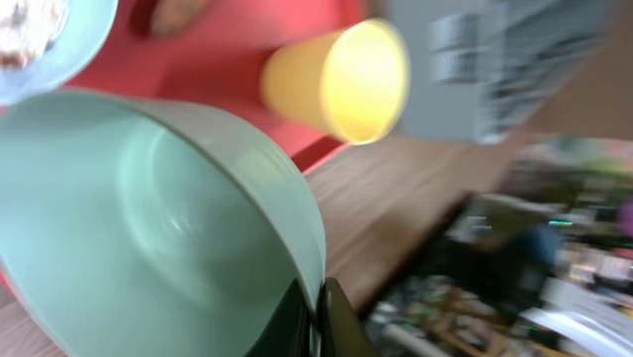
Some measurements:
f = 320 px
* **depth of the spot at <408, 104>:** 14 inches
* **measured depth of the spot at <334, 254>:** 15 inches
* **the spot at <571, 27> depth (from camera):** 19 inches
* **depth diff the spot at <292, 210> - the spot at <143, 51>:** -4 inches
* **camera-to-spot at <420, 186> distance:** 18 inches
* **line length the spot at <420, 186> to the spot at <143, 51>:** 15 inches
